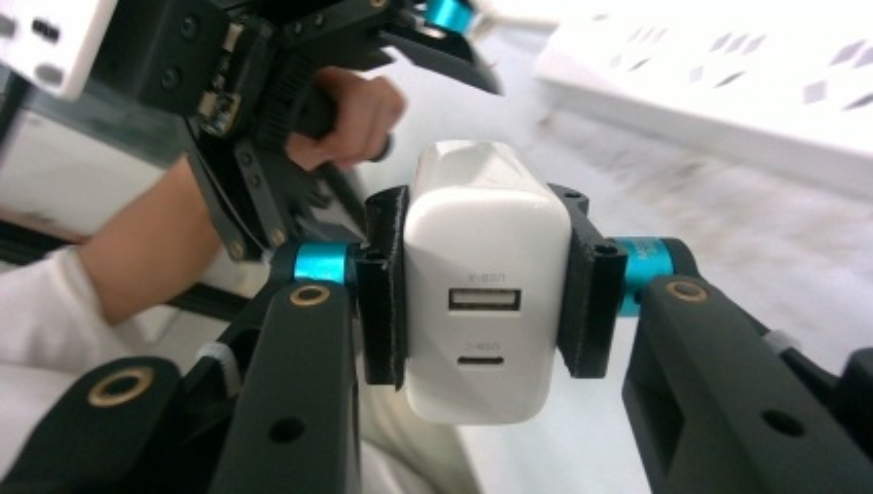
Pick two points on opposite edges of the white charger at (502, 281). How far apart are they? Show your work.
Real size ≈ 3.2 cm
Edges: (406, 281), (563, 281)
Apparent size = 563 - 406 = 157 px
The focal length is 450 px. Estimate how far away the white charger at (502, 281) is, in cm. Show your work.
Distance = focal length · real size / apparent size = 450 · 3.2 / 157 = 9.2 cm
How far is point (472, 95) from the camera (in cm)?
33.8
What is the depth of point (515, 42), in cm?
32.4
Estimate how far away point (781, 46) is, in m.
0.15
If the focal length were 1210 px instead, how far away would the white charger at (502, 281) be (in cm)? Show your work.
Distance = focal length · real size / apparent size = 1210 · 3.2 / 157 = 24.7 cm
